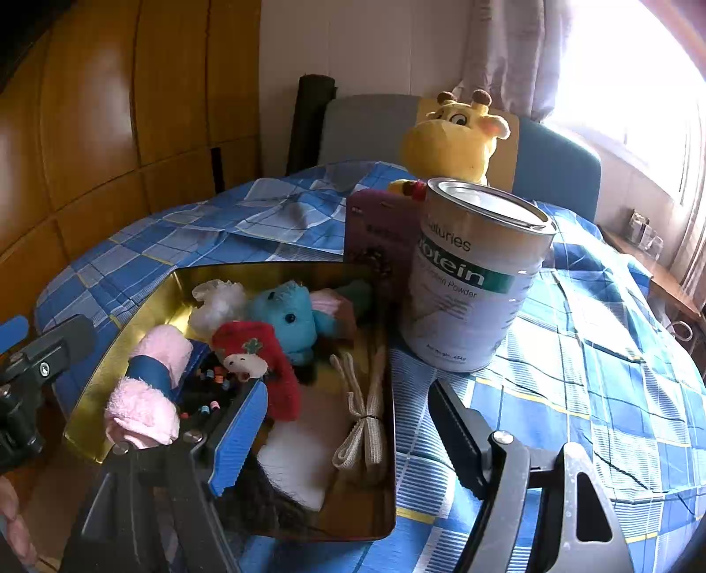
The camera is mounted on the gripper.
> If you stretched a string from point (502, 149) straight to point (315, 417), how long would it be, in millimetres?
about 980 millimetres
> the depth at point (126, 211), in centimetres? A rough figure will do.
about 70 centimetres
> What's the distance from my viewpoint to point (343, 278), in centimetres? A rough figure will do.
about 33 centimetres
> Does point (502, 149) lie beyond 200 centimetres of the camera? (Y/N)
N
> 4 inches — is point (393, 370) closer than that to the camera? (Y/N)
N
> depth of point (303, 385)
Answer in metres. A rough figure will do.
about 0.24 metres
